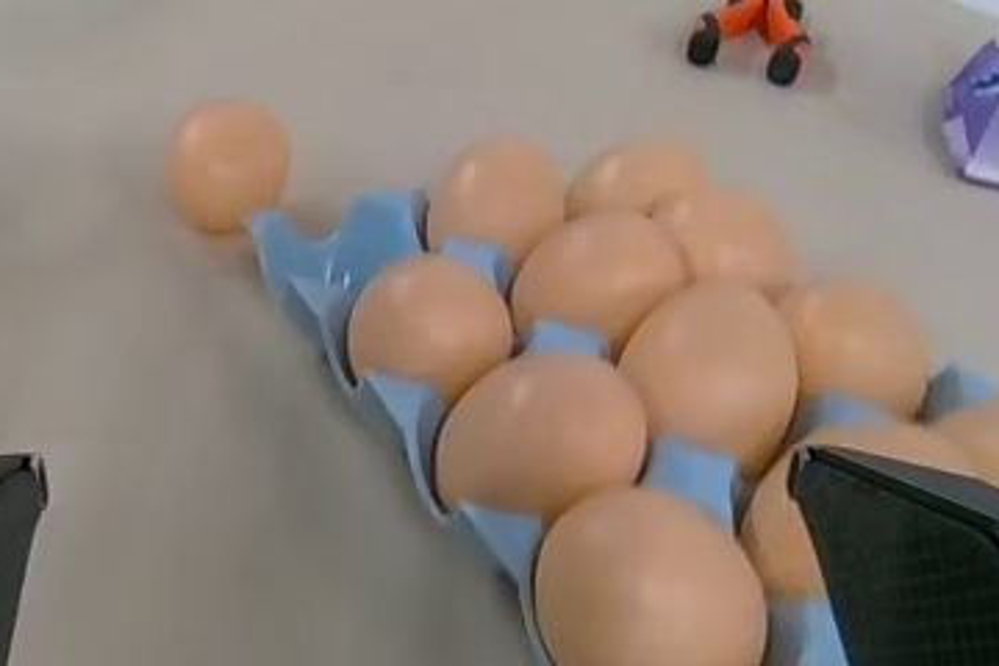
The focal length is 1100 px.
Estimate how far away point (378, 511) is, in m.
0.281
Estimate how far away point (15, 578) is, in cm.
9.6
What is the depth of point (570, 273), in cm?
28.2
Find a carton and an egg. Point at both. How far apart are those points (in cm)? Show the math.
Carton: pixel (331, 259), depth: about 31.8 cm
Egg: pixel (226, 165), depth: about 34.1 cm
Offset across the image: about 4.7 cm
Depth offset = 34.1 - 31.8 = 2.3 cm
Distance = sqrt(offset across the image^2 + depth offset^2) = sqrt(4.7^2 + 2.3^2) = 5.2 cm
